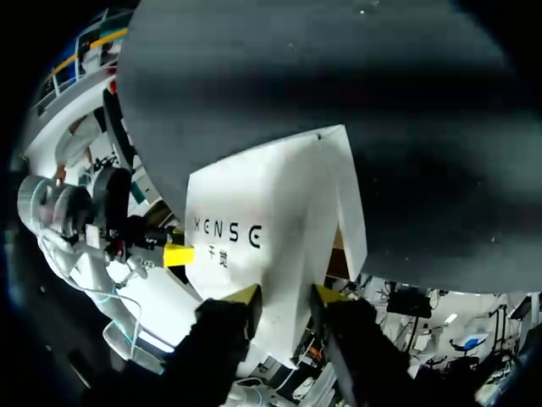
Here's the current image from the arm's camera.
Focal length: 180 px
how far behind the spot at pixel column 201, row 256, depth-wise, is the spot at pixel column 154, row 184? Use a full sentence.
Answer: The depth gap between the spot at pixel column 201, row 256 and the farther spot at pixel column 154, row 184 is 37.5 centimetres.
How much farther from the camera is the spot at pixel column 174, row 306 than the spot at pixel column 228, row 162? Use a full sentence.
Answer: The depth gap between the spot at pixel column 228, row 162 and the farther spot at pixel column 174, row 306 is 242.3 centimetres.
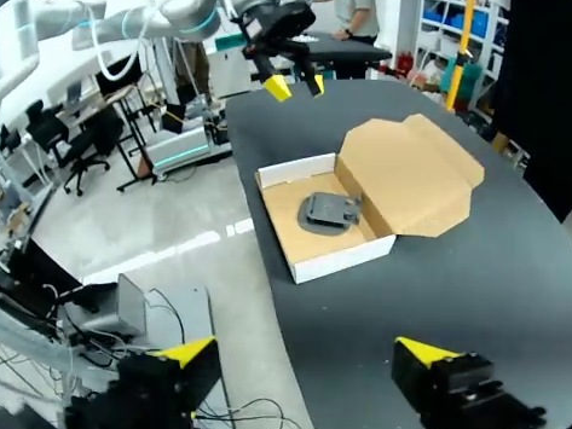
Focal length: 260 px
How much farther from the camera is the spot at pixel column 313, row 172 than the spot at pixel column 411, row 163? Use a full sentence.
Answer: The depth gap between the spot at pixel column 411, row 163 and the farther spot at pixel column 313, row 172 is 8.0 centimetres.
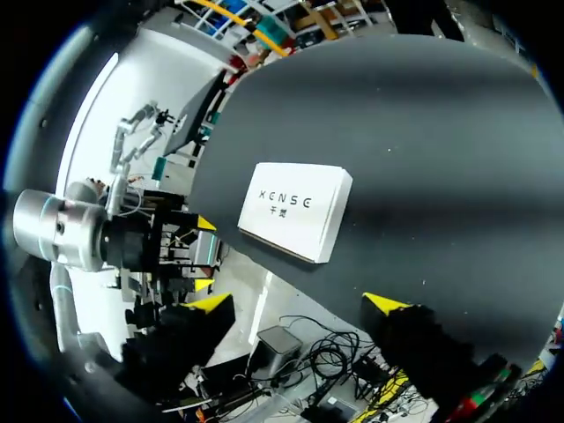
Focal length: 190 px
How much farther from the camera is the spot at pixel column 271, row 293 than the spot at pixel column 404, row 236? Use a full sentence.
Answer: The depth gap between the spot at pixel column 404, row 236 and the farther spot at pixel column 271, row 293 is 111.9 centimetres.
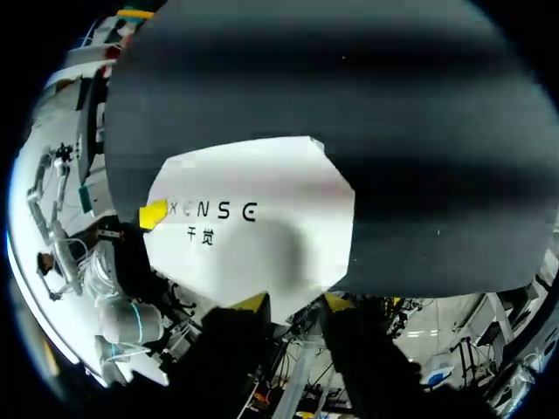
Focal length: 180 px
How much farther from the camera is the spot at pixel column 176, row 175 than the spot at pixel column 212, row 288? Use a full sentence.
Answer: The depth gap between the spot at pixel column 212, row 288 and the farther spot at pixel column 176, row 175 is 3.2 centimetres.
